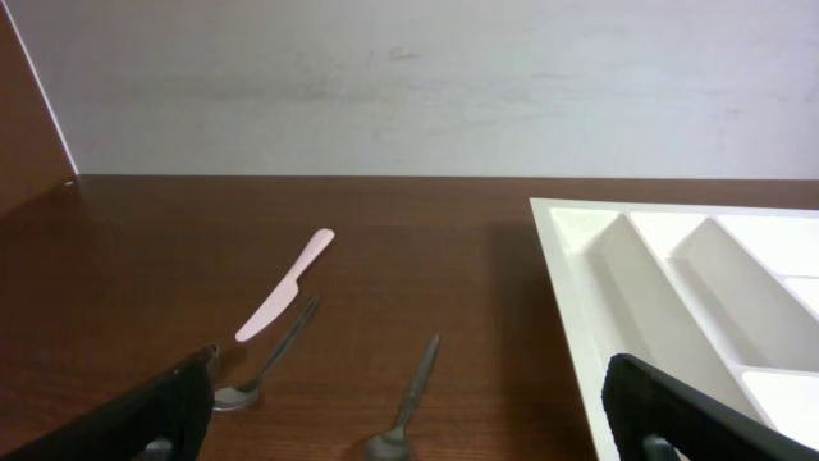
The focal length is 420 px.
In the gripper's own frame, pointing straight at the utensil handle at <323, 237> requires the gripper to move down.
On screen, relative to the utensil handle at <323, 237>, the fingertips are lower.
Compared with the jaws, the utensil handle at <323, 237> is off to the left.
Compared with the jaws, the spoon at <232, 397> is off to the left.
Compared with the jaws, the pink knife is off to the left.
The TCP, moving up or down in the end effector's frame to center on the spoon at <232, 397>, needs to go 15.1 cm down.
